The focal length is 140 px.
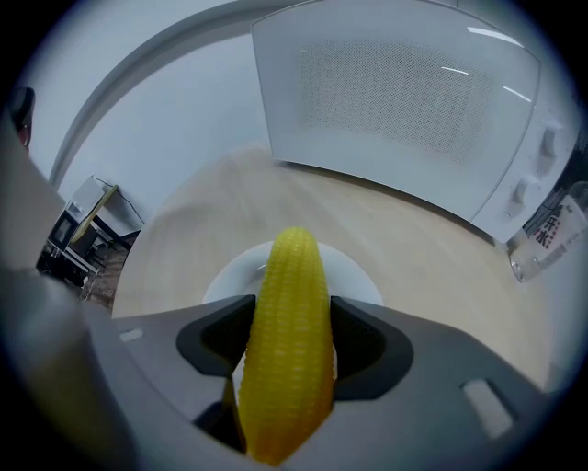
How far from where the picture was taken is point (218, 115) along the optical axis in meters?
0.527

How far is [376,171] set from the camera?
0.175 meters

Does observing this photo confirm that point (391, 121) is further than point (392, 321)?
Yes

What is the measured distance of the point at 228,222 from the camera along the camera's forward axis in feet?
0.608

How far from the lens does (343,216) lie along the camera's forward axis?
6.73 inches

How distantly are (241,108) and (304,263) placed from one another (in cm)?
85.4

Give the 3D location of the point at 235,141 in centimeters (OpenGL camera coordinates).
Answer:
(-32.8, 49.5, -65.7)

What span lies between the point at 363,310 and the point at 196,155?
0.894 m

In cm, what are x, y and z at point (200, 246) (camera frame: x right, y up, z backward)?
(-12.5, -2.0, -16.3)

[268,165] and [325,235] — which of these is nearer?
[325,235]

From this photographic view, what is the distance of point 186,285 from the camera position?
12.9 cm

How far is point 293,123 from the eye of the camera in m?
0.188

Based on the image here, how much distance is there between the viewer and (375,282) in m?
0.116

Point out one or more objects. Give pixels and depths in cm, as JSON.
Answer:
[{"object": "plate", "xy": [360, 273], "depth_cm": 11.5}, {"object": "corn cob", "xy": [287, 350], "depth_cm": 5.9}]

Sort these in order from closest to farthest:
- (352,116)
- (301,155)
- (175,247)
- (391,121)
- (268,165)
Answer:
(391,121) < (352,116) < (175,247) < (301,155) < (268,165)

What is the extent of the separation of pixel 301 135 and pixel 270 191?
104 mm

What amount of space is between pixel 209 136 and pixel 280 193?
70.4 centimetres

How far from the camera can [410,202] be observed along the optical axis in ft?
0.578
